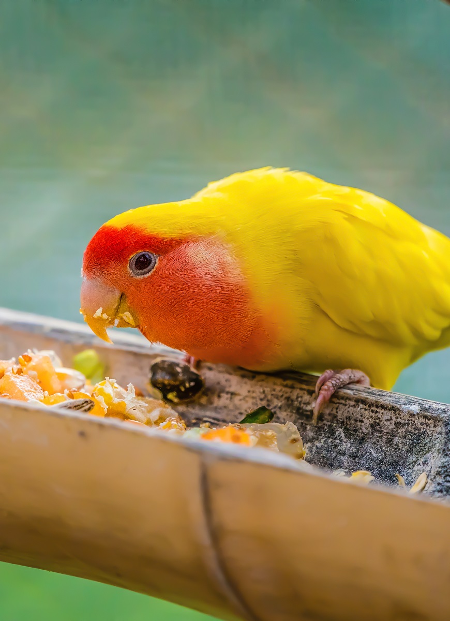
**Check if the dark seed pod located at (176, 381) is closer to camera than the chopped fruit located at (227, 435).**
No

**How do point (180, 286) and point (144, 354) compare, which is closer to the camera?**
point (180, 286)

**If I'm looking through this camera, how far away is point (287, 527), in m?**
0.156

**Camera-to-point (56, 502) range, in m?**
0.169

